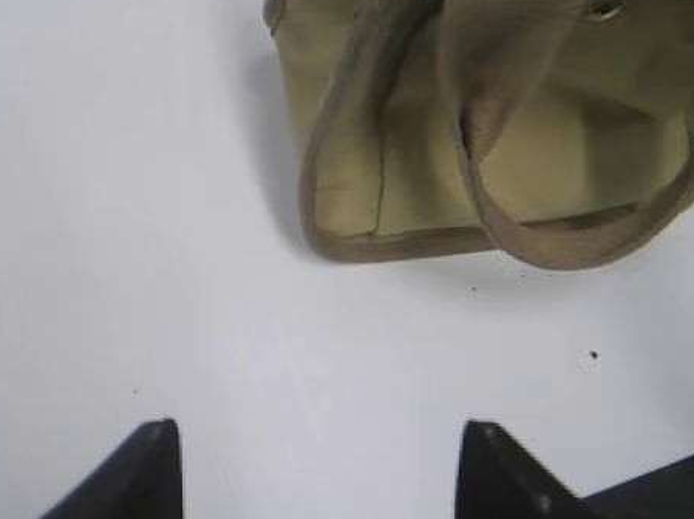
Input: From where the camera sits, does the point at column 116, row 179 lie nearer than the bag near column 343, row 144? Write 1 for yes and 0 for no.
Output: 0
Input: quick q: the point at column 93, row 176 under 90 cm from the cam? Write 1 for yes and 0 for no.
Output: 1
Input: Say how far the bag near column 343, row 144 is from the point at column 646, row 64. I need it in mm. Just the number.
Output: 131
